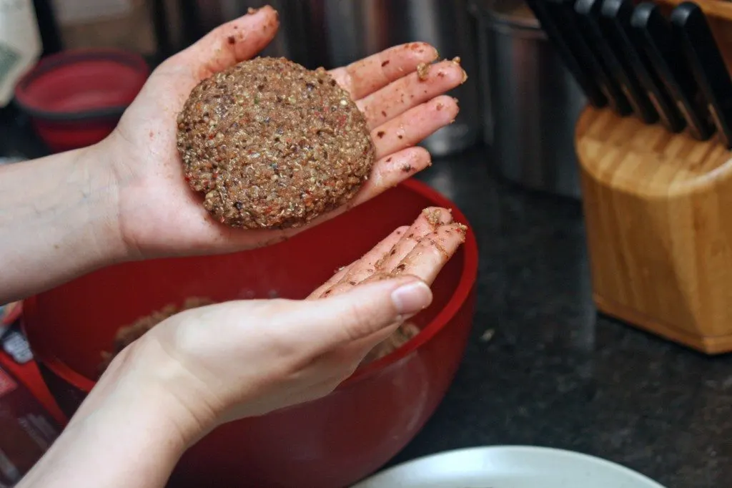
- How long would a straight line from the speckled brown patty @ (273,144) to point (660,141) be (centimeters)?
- 20.7 centimetres
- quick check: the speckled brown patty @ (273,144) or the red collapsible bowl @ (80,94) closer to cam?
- The speckled brown patty
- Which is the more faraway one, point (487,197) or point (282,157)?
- Point (487,197)
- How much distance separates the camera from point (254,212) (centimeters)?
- 62.5 centimetres
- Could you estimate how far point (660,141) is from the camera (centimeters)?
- 67.2 centimetres
